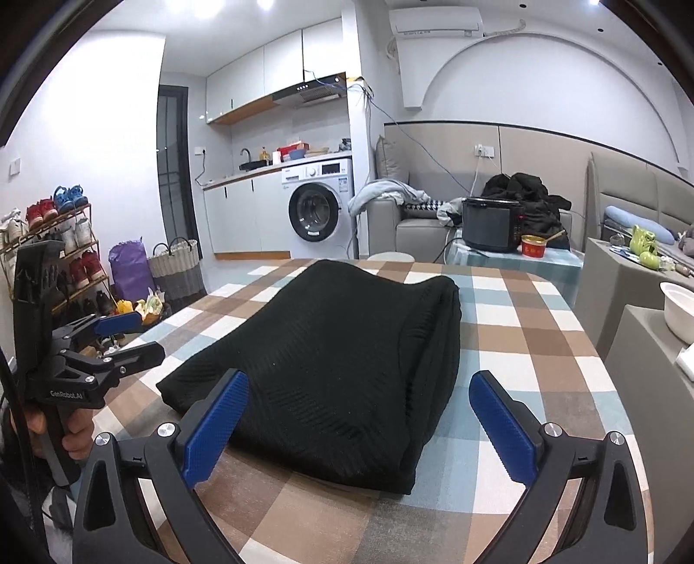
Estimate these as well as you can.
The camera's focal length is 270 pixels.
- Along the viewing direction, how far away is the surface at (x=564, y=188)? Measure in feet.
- 5.8 ft
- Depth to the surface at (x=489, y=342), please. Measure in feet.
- 0.9 ft
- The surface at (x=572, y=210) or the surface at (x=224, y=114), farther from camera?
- the surface at (x=224, y=114)
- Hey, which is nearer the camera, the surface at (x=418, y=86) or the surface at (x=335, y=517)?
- the surface at (x=335, y=517)
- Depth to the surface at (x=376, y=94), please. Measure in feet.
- 5.9 ft
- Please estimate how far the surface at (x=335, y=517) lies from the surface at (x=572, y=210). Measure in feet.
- 9.3 ft
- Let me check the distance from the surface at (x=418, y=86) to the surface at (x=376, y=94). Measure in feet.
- 1.6 ft
